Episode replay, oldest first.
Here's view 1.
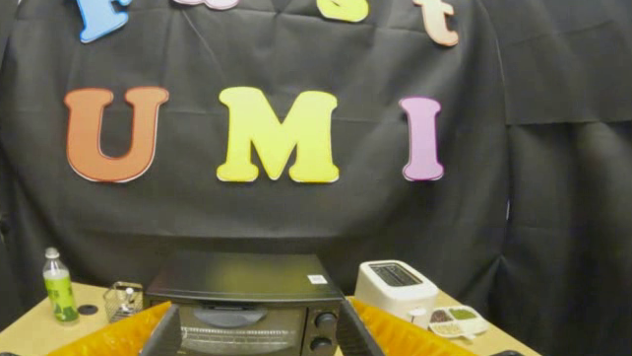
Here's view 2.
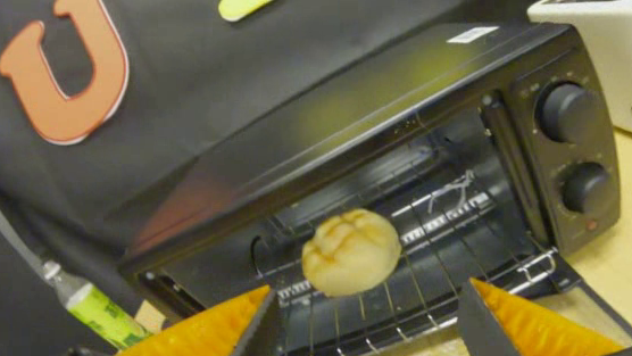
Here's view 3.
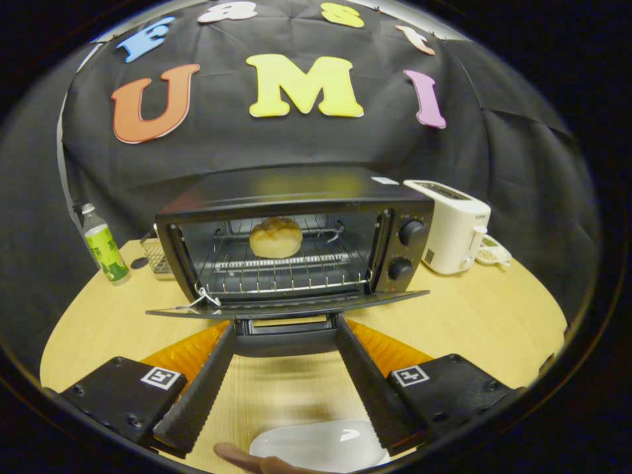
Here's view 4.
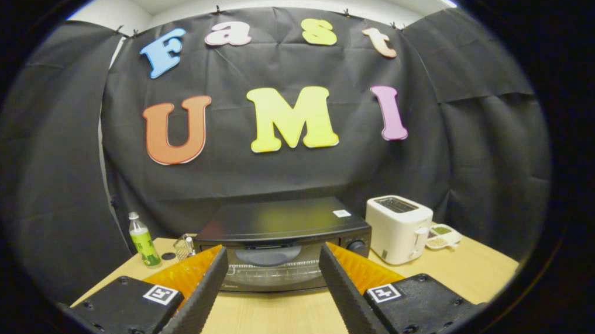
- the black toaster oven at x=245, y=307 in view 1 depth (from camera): 448 millimetres
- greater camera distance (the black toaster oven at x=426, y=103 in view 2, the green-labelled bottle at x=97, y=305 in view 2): The green-labelled bottle
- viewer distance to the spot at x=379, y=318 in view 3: 287 millimetres
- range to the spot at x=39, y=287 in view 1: 669 millimetres
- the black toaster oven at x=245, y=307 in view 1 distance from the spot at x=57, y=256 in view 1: 409 millimetres
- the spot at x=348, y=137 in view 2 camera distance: 181 millimetres
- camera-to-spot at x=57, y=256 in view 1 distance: 470 millimetres
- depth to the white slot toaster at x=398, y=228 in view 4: 374 millimetres
